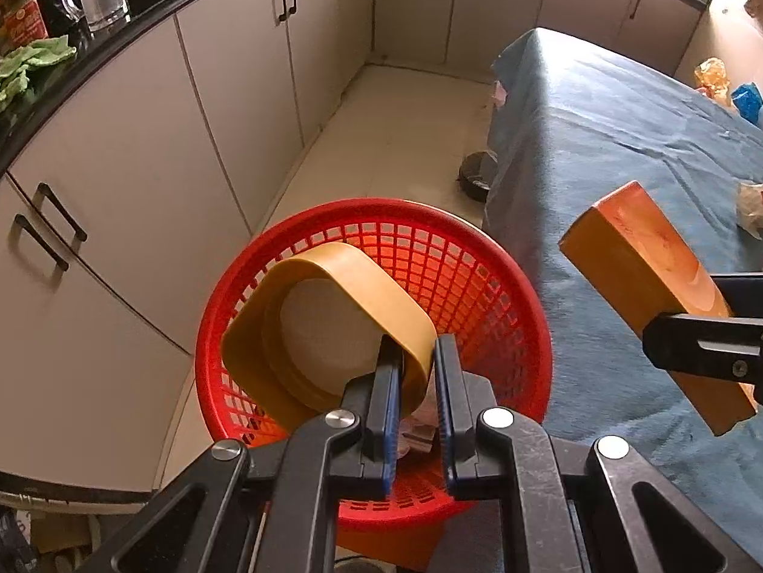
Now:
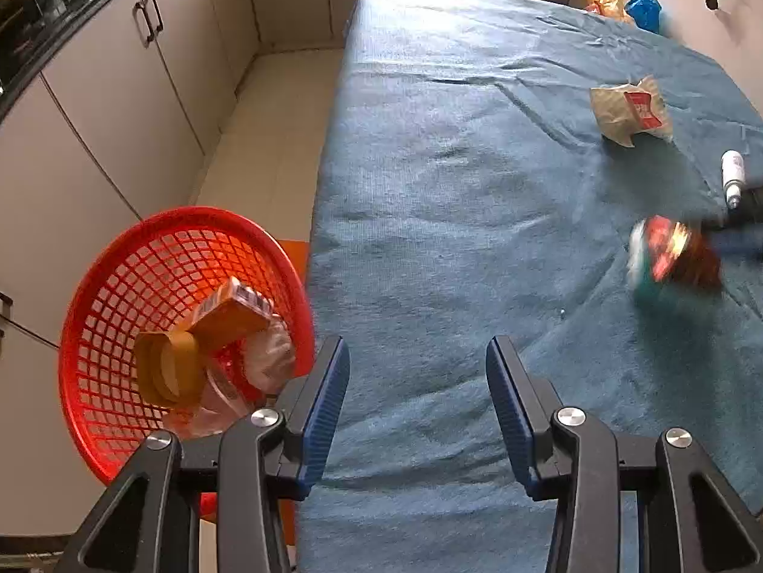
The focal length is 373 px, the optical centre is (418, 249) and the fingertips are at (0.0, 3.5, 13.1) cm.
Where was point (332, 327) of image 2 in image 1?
[563, 351]
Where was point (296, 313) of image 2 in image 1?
[538, 332]
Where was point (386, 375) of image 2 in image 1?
[603, 400]
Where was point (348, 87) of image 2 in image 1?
[550, 129]
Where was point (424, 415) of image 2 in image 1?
[629, 437]
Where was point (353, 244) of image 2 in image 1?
[580, 279]
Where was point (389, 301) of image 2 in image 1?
[608, 336]
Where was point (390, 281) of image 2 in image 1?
[608, 318]
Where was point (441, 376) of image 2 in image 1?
[642, 406]
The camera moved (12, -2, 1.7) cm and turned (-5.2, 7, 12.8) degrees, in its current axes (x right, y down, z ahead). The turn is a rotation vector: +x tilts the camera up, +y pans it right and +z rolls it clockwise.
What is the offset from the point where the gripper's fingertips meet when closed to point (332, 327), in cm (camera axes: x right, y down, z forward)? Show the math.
Match in image 1: (563, 351)
Lens distortion: too large to triangulate
Estimated depth ≈ 20.4 cm
Right of the camera ≈ -4.9 cm
Down from the camera ≈ 4.4 cm
Offset = (right, down, depth) − fingertips = (-4.9, 4.4, 20.4) − (0.0, 3.5, 13.1) = (-4.9, 0.9, 7.3) cm
Would the fingertips close on that exact spot? no
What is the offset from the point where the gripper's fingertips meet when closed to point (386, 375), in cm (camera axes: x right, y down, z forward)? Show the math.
Match in image 1: (603, 400)
Lens distortion: too large to triangulate
Estimated depth ≈ 19.4 cm
Right of the camera ≈ -1.8 cm
Down from the camera ≈ 6.9 cm
Offset = (right, down, depth) − fingertips = (-1.8, 6.9, 19.4) − (0.0, 3.5, 13.1) = (-1.8, 3.4, 6.3) cm
Would the fingertips close on that exact spot? no
